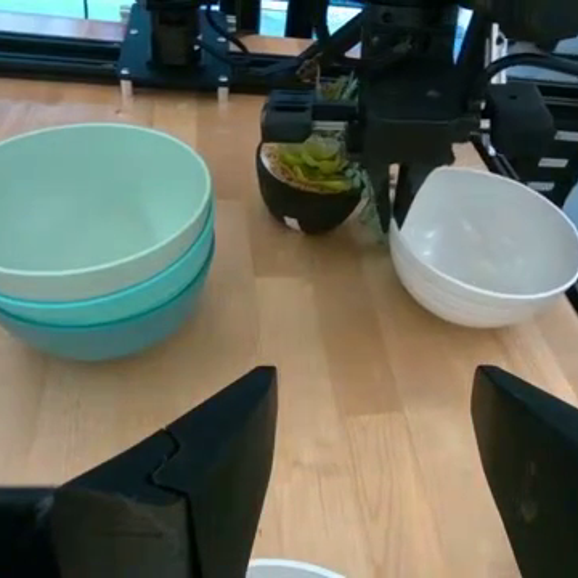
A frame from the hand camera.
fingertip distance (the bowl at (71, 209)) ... 320 millimetres
